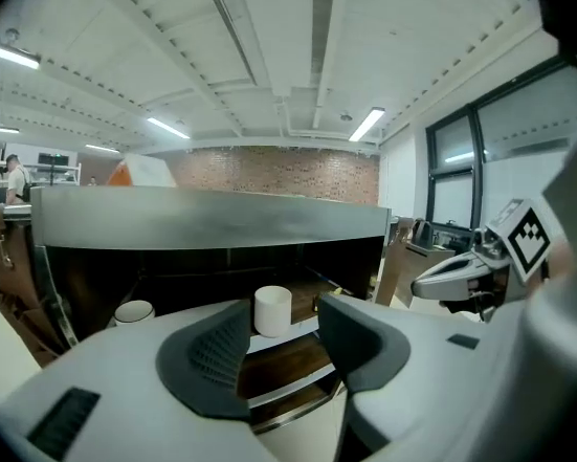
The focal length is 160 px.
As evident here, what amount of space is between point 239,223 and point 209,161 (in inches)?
164.65

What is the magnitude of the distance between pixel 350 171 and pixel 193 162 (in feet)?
13.005

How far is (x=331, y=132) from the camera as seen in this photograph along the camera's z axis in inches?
121.34

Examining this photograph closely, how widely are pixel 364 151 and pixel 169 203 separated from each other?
169.16 inches

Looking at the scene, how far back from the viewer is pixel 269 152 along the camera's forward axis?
3.500 metres

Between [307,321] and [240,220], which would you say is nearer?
[240,220]

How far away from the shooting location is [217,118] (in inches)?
109.24

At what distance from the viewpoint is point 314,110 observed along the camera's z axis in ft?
7.976

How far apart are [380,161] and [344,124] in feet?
4.464

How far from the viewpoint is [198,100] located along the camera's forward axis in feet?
6.758

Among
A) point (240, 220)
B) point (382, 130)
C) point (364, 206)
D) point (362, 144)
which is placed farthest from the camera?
point (362, 144)

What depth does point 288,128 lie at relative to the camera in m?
2.893

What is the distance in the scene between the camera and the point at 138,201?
13.9 cm

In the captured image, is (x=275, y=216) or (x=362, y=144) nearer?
(x=275, y=216)

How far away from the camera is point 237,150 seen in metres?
3.499

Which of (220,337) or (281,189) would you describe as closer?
(220,337)

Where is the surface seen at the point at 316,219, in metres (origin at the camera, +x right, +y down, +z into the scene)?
(0.050, -0.020, 0.274)

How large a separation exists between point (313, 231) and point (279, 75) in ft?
6.820

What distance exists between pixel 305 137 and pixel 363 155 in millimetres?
1512

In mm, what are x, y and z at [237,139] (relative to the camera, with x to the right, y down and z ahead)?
(-1269, -2273, 3469)

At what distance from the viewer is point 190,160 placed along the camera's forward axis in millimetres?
3482

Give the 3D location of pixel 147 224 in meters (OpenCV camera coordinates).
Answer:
(-0.167, -0.006, 0.148)

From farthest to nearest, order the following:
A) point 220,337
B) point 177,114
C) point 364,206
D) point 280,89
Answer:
point 177,114, point 280,89, point 364,206, point 220,337
